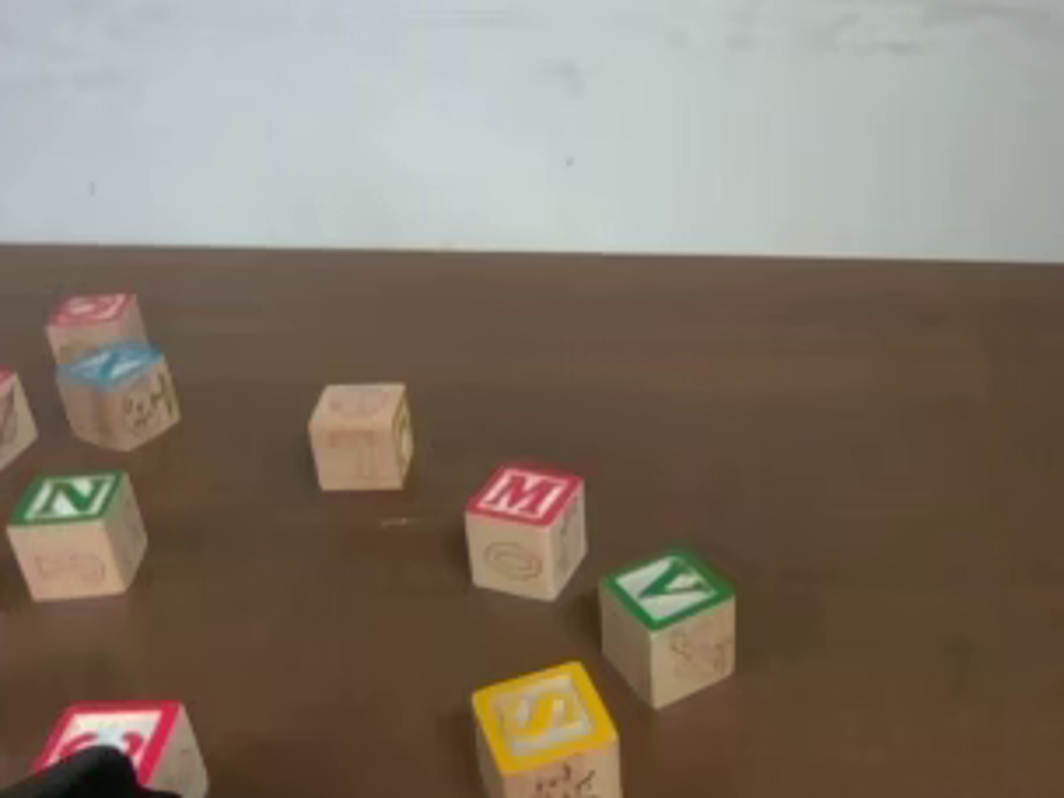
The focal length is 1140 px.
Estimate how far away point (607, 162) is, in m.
0.601
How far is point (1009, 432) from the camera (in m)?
0.469
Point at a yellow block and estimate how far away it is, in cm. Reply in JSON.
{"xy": [540, 715], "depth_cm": 29.0}
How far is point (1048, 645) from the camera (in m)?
0.359
